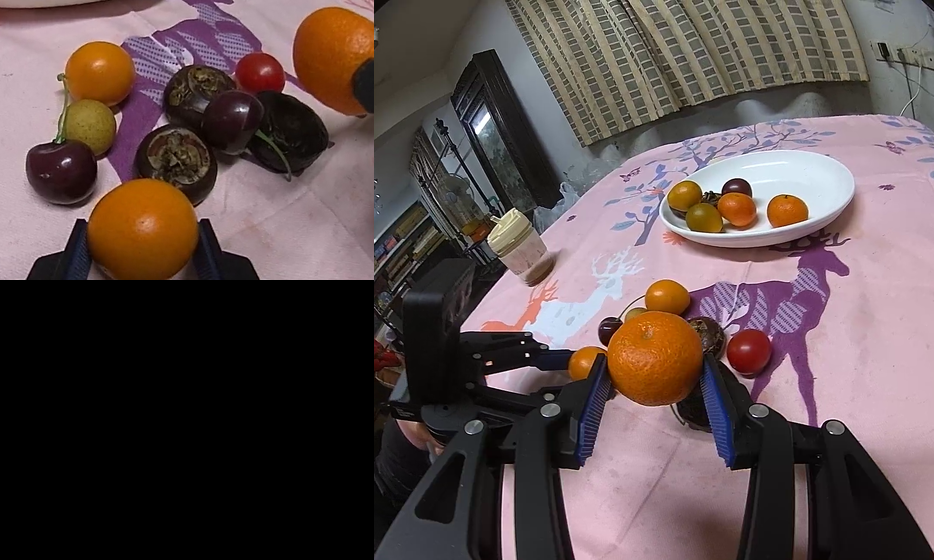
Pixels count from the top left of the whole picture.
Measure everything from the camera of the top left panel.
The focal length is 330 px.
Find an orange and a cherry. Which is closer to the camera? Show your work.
Orange: at (142, 232), depth ≈ 9.9 cm
Cherry: at (61, 172), depth ≈ 12.6 cm
Comparison: 9.9 < 12.6
Answer: orange
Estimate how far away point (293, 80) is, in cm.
20.8
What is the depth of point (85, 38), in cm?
20.5
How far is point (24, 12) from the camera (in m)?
0.22
